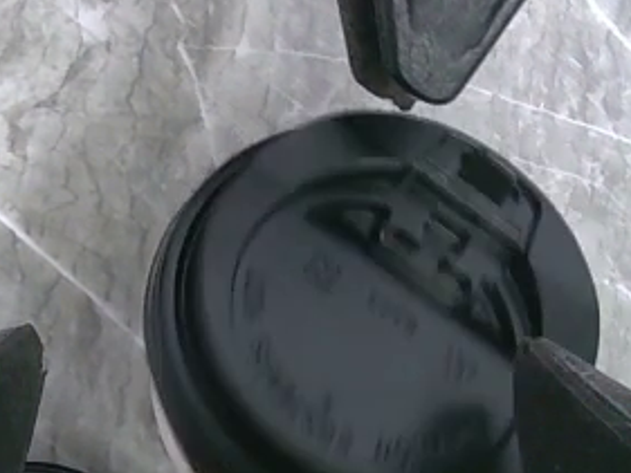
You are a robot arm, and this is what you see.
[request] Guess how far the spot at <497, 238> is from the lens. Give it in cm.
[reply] Approx. 16.8 cm
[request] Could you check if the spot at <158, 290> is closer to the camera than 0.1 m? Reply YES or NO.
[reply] NO
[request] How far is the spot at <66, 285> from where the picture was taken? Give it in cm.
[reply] Approx. 26.6 cm
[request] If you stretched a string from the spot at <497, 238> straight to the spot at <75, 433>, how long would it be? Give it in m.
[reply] Approx. 0.149 m
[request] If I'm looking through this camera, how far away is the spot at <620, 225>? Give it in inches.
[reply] Approx. 13.1 in
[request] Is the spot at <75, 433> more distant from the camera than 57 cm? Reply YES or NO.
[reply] NO
